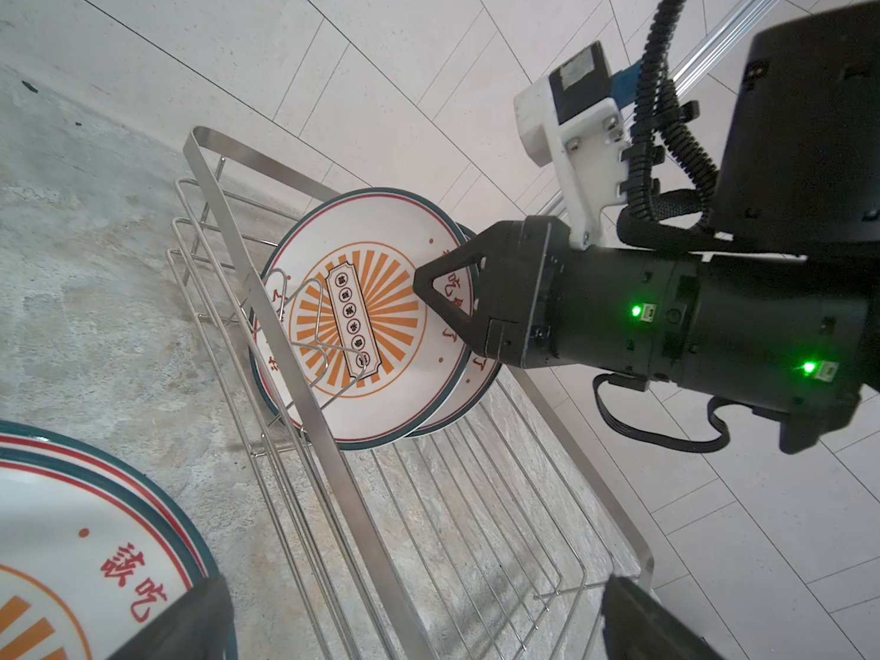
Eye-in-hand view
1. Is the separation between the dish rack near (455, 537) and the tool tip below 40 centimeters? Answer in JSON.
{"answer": true}
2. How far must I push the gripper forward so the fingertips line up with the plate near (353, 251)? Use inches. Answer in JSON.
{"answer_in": 9.9}
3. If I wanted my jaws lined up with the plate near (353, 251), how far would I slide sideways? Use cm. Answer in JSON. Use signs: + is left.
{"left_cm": 4.4}
